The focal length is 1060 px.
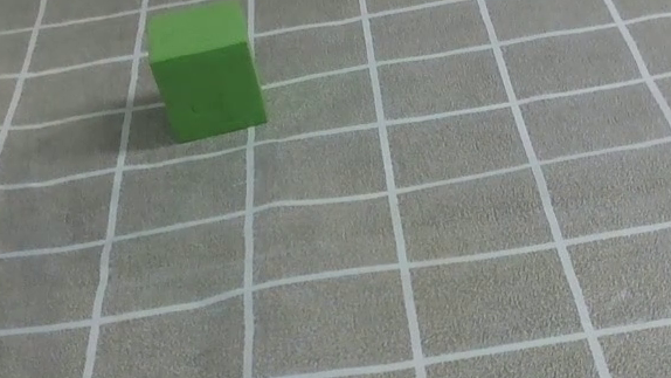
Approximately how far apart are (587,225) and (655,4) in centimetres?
13.6

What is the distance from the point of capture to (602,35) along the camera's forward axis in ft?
1.355

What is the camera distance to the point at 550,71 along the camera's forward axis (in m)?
0.400

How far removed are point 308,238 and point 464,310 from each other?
0.063m

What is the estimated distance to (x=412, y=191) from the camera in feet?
1.167

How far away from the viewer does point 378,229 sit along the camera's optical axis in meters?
0.343

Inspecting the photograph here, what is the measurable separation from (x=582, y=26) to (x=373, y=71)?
8.4 cm

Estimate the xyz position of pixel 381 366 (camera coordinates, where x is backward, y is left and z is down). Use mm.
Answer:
(-295, -13, 50)

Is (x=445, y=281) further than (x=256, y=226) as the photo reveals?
No

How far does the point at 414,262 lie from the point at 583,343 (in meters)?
0.062

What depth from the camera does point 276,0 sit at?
480mm

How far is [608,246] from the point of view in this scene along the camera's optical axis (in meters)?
0.319

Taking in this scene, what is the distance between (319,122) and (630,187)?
119 millimetres

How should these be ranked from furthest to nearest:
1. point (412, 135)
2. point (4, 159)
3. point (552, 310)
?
1. point (4, 159)
2. point (412, 135)
3. point (552, 310)

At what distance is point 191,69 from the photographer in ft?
1.260

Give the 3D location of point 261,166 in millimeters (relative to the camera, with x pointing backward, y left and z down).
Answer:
(-381, 26, -8)

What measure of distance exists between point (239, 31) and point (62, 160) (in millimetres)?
84

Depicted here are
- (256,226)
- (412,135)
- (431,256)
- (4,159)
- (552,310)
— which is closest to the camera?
(552,310)

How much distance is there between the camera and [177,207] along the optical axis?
370 mm

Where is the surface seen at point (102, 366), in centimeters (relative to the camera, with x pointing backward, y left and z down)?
(-31.4, 6.9, 5.3)

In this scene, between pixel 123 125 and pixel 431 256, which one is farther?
pixel 123 125

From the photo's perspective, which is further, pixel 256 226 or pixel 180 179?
pixel 180 179

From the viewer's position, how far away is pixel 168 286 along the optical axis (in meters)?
0.339
